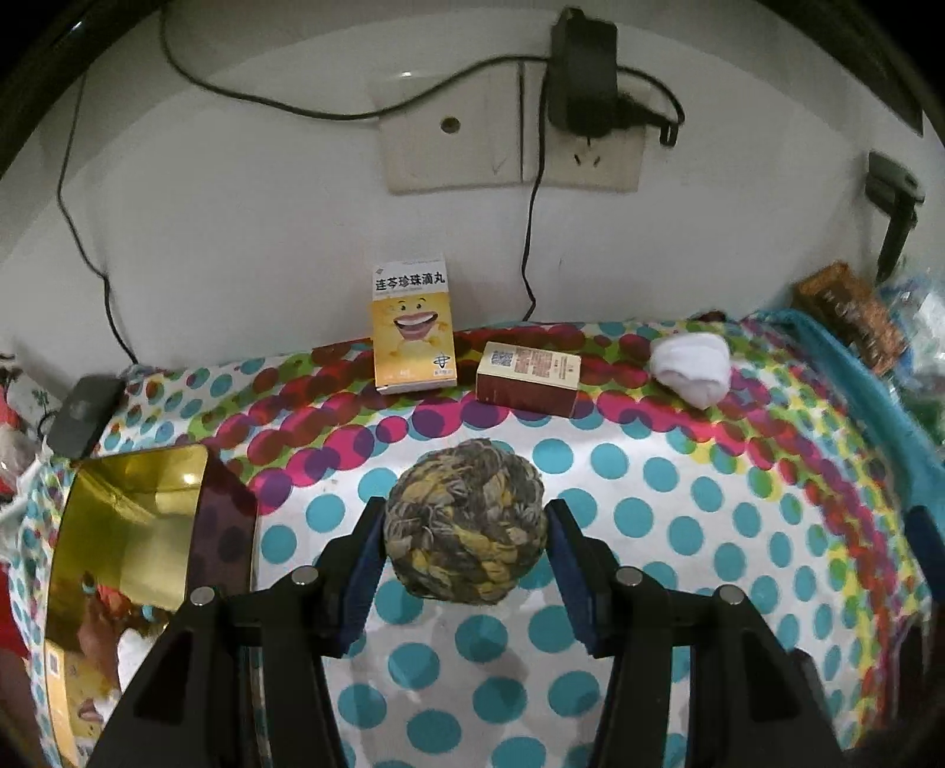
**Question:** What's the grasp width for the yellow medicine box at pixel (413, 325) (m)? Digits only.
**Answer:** 0.050

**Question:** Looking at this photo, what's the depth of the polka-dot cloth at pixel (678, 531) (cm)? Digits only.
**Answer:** 16.8

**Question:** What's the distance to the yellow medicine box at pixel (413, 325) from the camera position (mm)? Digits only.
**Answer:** 219

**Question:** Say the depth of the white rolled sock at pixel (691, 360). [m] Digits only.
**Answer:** 0.199

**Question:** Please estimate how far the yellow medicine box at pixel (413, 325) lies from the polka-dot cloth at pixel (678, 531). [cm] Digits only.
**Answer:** 19.9

